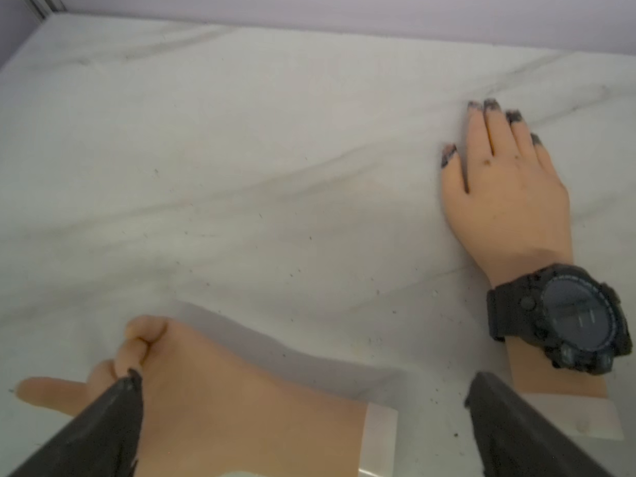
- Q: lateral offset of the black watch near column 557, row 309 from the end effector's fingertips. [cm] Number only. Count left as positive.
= -14.0
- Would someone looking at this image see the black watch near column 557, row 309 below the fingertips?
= no
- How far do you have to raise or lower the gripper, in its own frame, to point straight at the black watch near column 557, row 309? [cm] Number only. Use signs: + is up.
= -5.0
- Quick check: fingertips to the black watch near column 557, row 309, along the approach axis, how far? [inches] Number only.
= 3.3
